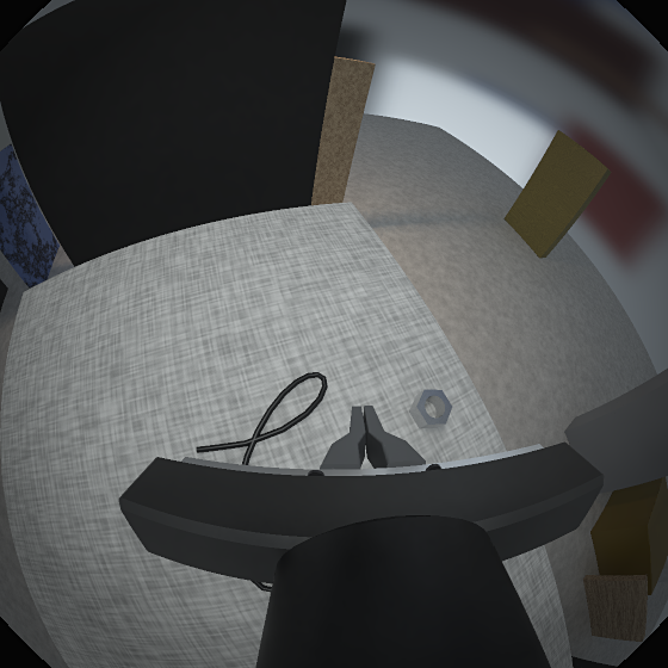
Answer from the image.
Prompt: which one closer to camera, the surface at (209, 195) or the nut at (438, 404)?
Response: the nut at (438, 404)

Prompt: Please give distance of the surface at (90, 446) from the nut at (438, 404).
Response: about 327 millimetres

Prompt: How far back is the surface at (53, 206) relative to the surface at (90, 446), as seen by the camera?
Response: about 107 millimetres

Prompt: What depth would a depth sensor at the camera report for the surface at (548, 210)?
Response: about 1805 millimetres

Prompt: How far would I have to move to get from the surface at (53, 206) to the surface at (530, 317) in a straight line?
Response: about 2331 millimetres

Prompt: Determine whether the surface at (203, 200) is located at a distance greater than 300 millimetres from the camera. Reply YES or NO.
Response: YES

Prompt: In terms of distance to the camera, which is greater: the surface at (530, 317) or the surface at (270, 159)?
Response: the surface at (530, 317)

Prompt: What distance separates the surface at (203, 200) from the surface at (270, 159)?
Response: about 155 millimetres

